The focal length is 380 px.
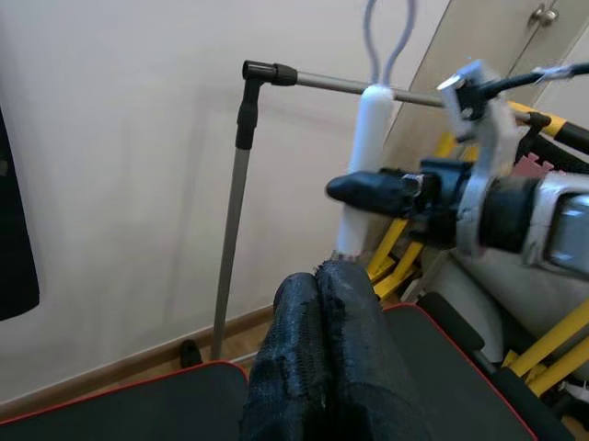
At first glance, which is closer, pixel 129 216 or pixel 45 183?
pixel 45 183

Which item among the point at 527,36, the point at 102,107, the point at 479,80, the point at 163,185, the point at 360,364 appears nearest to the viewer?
the point at 360,364

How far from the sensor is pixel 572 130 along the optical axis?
0.75 m

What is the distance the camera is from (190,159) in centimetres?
57.4

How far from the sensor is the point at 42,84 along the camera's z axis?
0.40m

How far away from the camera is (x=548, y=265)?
0.19 meters

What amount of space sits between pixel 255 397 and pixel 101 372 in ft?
2.95

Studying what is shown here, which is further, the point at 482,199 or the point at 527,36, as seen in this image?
the point at 527,36

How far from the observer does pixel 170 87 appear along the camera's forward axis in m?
0.49

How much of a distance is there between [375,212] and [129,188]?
0.43 metres

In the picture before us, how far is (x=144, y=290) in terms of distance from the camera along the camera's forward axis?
728 mm

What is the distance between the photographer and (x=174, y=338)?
87.2cm

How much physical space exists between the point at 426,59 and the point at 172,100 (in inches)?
22.59

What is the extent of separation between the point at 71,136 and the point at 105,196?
104 millimetres

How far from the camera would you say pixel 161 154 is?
0.54 m

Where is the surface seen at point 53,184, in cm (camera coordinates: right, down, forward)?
(-31.2, -4.5, 47.6)

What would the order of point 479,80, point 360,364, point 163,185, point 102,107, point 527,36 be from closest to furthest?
point 360,364 < point 479,80 < point 102,107 < point 163,185 < point 527,36

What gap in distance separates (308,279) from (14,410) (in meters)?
0.90

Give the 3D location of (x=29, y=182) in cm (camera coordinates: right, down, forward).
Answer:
(-32.8, -4.5, 45.6)

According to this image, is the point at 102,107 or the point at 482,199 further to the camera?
the point at 102,107

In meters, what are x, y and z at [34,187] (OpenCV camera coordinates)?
(-0.327, -0.039, 0.463)

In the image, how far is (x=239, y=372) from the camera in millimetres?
454

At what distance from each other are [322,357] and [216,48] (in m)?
0.50
